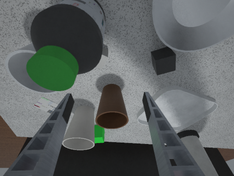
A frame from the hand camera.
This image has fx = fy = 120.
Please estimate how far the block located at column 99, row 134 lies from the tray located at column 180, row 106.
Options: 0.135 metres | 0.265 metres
0.265 metres
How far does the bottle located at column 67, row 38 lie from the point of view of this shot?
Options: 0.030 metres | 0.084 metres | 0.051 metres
0.084 metres
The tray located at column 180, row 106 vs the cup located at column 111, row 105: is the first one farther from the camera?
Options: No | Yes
Yes
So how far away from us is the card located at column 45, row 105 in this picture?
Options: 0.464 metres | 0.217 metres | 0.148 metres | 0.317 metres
0.317 metres
